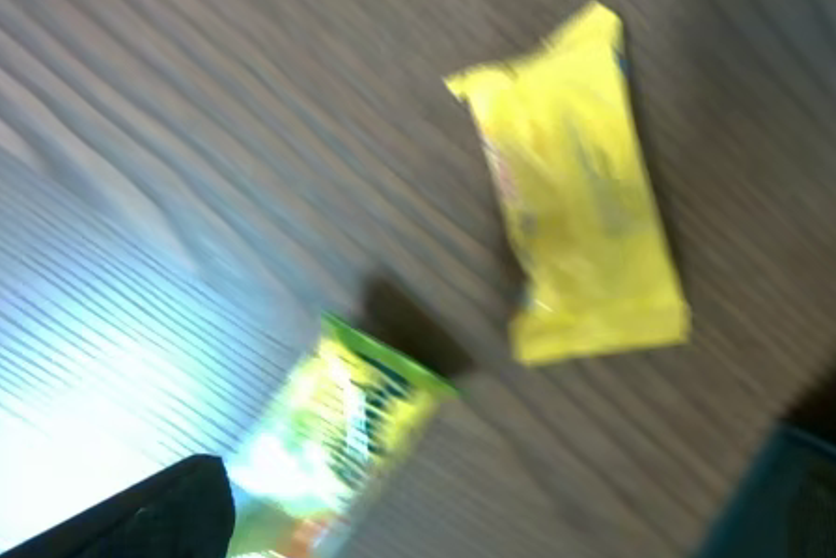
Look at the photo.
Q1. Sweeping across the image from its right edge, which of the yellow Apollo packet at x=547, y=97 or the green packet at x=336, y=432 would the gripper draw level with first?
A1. The yellow Apollo packet.

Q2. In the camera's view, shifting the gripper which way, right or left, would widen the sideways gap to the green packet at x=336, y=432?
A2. Right.

